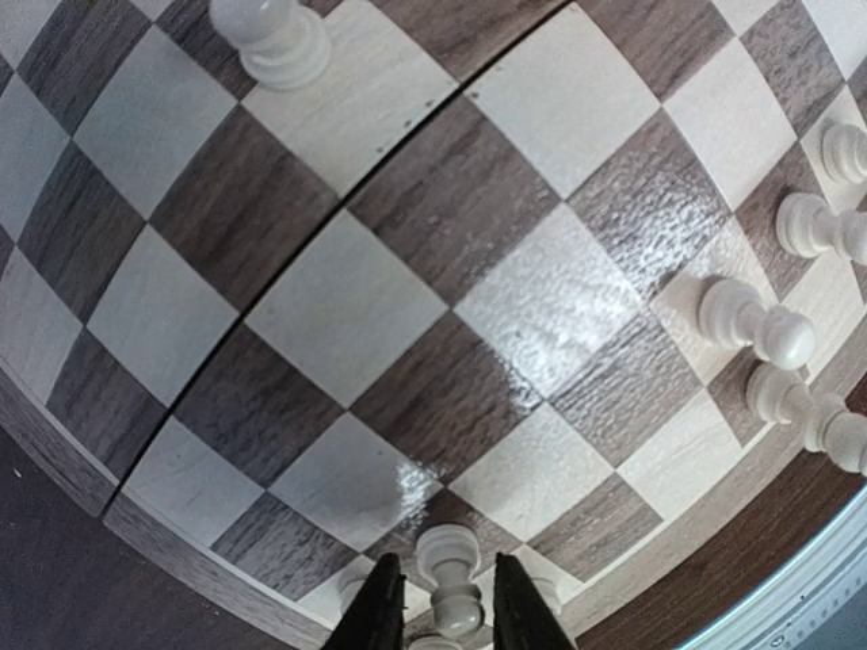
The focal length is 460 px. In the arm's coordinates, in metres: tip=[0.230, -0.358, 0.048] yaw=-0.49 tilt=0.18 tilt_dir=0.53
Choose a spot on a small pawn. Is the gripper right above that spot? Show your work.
Small pawn: at (736, 321)
Where the gripper would land: (450, 575)
Error right in the picture ~ 0.061 m
Error up in the picture ~ 0.058 m
Picture right, in the arm's axes = (cos(yaw), sin(yaw)) = (cos(-0.49), sin(-0.49)) = (0.882, -0.471)
Picture up, in the arm's axes = (-sin(yaw), cos(yaw)) = (0.471, 0.882)
Move = error right * picture right + error up * picture up = 0.061 * (0.882, -0.471) + 0.058 * (0.471, 0.882) = (0.081, 0.022) m
New position = tip + move = (0.230, -0.358) + (0.081, 0.022) = (0.311, -0.336) m
Length of the move = sqrt(0.081**2 + 0.022**2) = 0.084 m
Lined up (within 0.02 m)? 0.084 >= 0.02, so no
